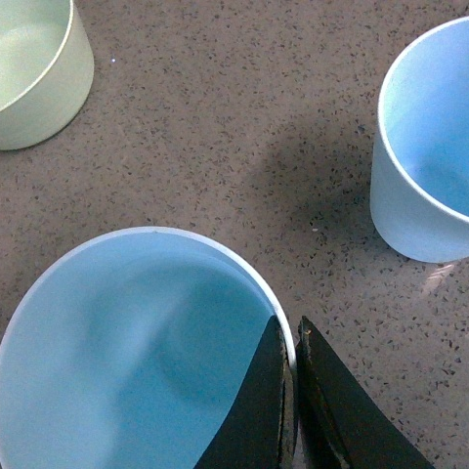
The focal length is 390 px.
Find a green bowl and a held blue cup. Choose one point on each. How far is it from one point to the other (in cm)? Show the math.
Green bowl: at (7, 69), depth ≈ 26.9 cm
Held blue cup: at (129, 361), depth ≈ 15.2 cm
Offset across the image ≈ 20.5 cm
Depth offset = 26.9 - 15.2 = 11.7 cm
Straight-line distance = sqrt(offset across the image^2 + depth offset^2) = sqrt(20.5^2 + 11.7^2) = 23.6 cm
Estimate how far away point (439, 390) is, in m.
0.175
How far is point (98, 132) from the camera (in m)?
0.243
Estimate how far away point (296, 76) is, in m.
0.232
